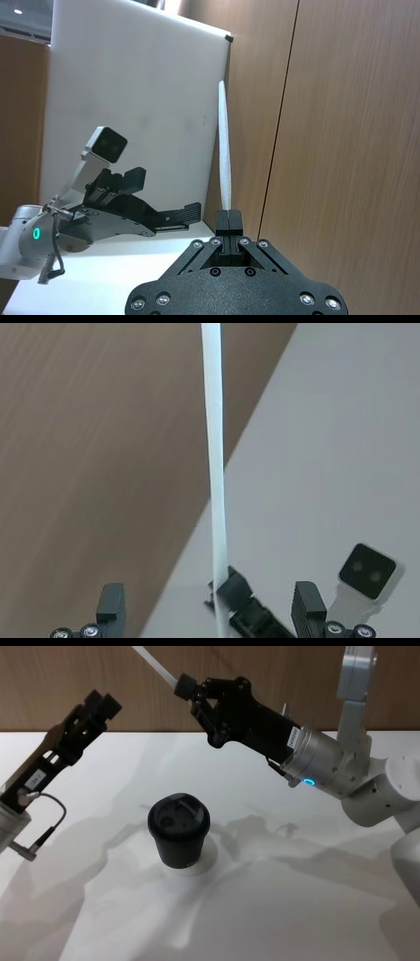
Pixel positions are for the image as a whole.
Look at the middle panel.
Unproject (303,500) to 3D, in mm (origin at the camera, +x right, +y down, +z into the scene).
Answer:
(198, 44, 878)

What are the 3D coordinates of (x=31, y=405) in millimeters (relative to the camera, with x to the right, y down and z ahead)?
(-191, -80, 436)

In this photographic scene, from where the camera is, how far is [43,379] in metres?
0.436

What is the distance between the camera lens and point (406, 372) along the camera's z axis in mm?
879

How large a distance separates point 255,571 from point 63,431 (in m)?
0.534

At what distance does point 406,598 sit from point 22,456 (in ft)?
2.323

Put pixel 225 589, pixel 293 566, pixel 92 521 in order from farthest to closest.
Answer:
pixel 293 566
pixel 92 521
pixel 225 589

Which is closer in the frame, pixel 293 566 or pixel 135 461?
pixel 135 461

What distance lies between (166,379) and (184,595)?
0.496 metres

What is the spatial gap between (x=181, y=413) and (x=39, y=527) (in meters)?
0.313

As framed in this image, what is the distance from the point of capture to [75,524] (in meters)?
0.569

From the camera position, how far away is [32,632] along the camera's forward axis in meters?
0.572

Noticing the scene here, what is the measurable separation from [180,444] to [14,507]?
33.9cm

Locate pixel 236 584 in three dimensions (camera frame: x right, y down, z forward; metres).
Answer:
(0.016, 0.063, 0.245)

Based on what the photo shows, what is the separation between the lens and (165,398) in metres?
0.648

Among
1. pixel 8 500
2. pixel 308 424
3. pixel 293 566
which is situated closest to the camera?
pixel 8 500

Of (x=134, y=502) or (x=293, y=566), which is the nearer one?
(x=134, y=502)

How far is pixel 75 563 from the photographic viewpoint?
600 mm

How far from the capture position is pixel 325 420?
909mm

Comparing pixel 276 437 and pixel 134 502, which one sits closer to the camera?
pixel 134 502

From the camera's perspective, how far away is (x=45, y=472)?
1.588 feet

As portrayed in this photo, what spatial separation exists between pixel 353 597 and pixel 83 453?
1.204ft

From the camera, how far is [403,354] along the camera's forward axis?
89.2 cm
